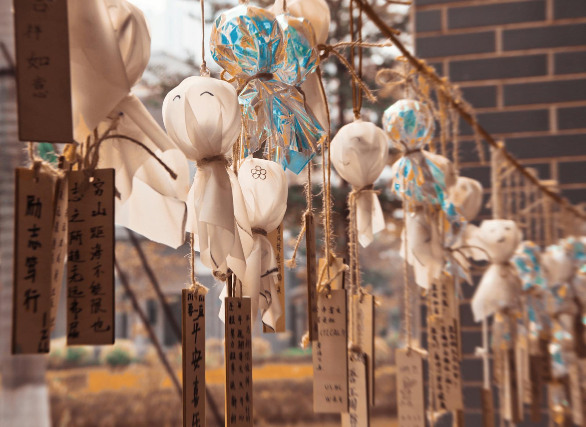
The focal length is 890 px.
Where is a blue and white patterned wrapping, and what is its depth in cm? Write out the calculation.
Position in the image: (269, 92)
Opposite edges: (247, 6), (299, 172)
Size in the image = √((299 - 247)² + (172 - 6)²) = 174 px
Physical size ≈ 18.0 cm
Distance from the camera = focal length × physical size / size in the image = 890 × 18.0 / 174 = 92.1 cm
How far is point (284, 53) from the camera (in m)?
0.90
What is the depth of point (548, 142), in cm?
223.1
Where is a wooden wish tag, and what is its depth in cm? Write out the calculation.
Position in the image: (33, 260)
Opposite edges: (31, 352), (34, 171)
Size in the image = √((34 - 31)² + (352 - 171)²) = 181 px
Physical size ≈ 14.4 cm
Distance from the camera = focal length × physical size / size in the image = 890 × 14.4 / 181 = 70.8 cm
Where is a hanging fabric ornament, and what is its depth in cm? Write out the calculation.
Position in the image: (212, 180)
Opposite edges: (194, 77), (236, 275)
Size in the image = √((236 - 194)² + (275 - 77)²) = 202 px
Physical size ≈ 19.1 cm
Distance from the camera = focal length × physical size / size in the image = 890 × 19.1 / 202 = 84.2 cm
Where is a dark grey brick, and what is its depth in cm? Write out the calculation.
Position in the image: (498, 67)
Opposite edges: (449, 72), (547, 64)
Size in the image = √((547 - 449)² + (72 - 64)²) = 98 px
Physical size ≈ 24.4 cm
Distance from the camera = focal length × physical size / size in the image = 890 × 24.4 / 98 = 221.6 cm
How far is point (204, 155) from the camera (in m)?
0.84
